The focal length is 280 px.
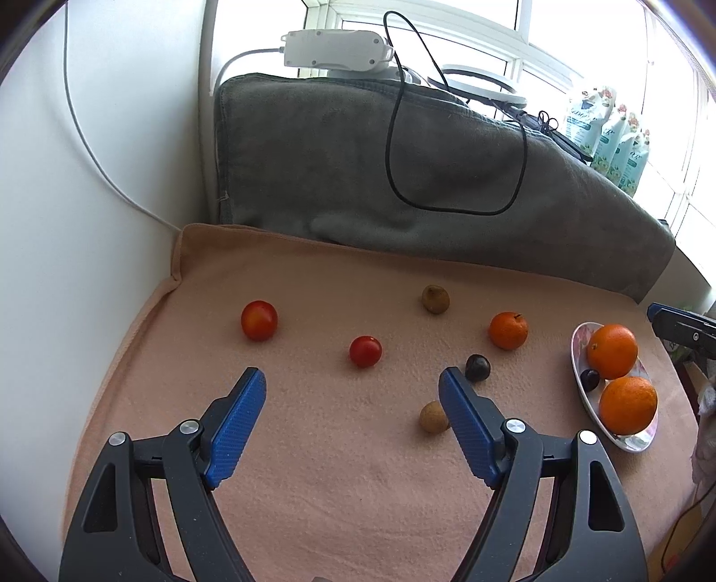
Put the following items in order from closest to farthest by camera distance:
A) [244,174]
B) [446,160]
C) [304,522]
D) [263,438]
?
[304,522]
[263,438]
[446,160]
[244,174]

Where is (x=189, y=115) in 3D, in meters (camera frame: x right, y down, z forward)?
(-0.172, -0.192, 0.205)

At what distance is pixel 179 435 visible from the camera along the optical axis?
0.209 feet

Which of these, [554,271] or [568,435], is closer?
[568,435]

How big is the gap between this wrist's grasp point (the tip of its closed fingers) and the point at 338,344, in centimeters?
10.0

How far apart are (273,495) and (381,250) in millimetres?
262

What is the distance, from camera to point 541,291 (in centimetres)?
31.7

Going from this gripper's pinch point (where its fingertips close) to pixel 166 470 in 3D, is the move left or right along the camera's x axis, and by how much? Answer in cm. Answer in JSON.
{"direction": "left", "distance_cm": 4.9}

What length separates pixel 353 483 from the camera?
147 mm

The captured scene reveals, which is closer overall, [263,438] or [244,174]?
[263,438]

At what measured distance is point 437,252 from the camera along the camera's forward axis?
0.30m

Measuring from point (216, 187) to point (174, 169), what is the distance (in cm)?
6.6

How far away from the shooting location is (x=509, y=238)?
27.7cm

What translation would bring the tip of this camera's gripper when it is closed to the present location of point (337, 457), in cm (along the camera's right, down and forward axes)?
(-1.0, 7.0, 2.8)

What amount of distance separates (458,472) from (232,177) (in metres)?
0.35

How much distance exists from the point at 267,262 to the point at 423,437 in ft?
0.76

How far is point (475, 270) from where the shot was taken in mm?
320

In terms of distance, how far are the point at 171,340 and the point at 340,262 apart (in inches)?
7.70

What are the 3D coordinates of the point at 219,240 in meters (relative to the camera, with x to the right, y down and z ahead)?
(-0.144, -0.062, 0.267)

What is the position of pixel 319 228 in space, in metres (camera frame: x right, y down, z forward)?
(-0.039, -0.080, 0.311)

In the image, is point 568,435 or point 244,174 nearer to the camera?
point 568,435

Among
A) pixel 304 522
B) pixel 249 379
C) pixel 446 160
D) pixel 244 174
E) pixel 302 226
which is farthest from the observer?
pixel 302 226

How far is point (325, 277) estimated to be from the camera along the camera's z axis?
0.943 ft

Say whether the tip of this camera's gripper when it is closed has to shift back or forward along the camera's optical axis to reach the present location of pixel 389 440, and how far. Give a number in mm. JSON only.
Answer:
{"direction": "forward", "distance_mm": 43}

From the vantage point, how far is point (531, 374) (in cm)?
22.4

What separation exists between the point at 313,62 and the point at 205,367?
0.32 m

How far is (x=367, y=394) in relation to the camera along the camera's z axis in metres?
0.20
